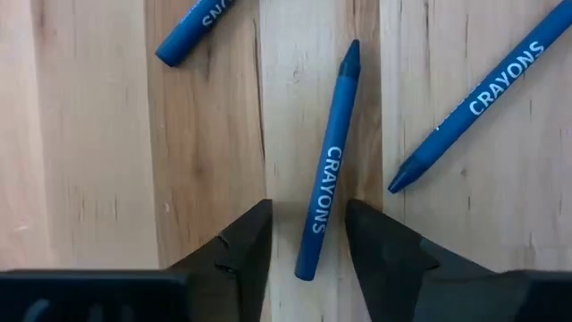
The overall length of the blue crayon seen at [326, 170] works out to 9 cm.
The z-distance from the camera to the blue crayon seen at [326, 170] is 10 cm.
